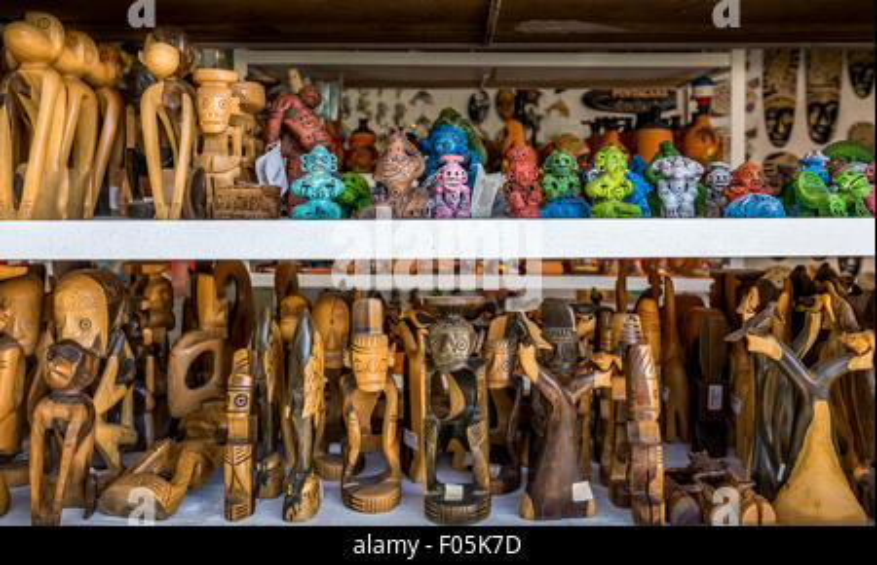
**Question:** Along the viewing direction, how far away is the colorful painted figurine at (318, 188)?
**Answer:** About 104.6 centimeters

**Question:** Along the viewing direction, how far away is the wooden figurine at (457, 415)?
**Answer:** About 106.7 centimeters

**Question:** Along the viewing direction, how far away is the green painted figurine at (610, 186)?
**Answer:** About 107.6 centimeters

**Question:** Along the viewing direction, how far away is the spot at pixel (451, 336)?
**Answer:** About 103.7 centimeters

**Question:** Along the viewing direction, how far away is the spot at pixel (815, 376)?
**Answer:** About 102.9 centimeters

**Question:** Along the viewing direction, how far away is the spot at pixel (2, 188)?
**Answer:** About 104.9 centimeters

